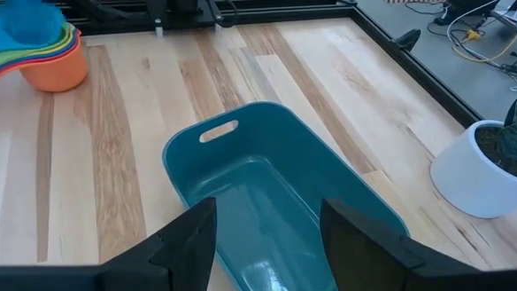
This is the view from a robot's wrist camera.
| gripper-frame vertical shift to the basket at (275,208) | down: 10.7 cm |
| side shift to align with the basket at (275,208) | right: 2.6 cm |
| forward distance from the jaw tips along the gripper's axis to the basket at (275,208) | 18.9 cm |
